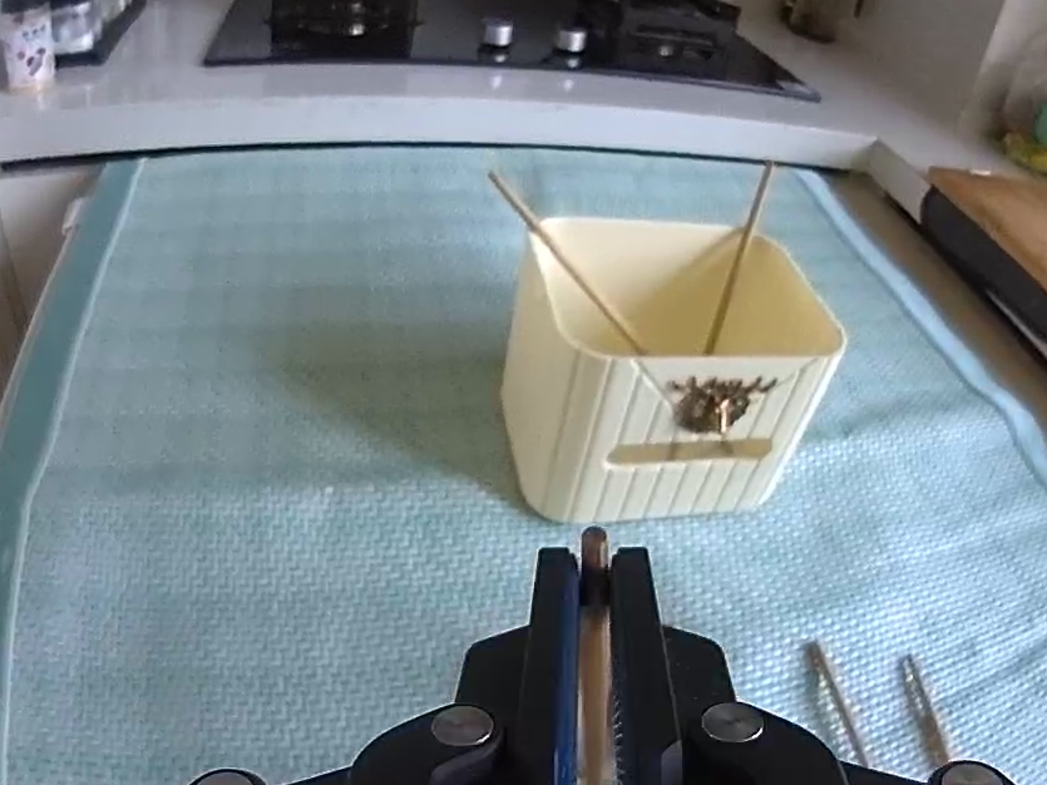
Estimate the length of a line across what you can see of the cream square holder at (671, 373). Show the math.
Real size ≈ 17.7 cm
Edges: (665, 516), (682, 223)
Size in pixels = sqrt((682 - 665)^2 + (516 - 223)^2) = 293 px
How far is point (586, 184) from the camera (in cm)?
73.9
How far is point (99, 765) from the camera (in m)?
0.27
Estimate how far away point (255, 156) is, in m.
0.68
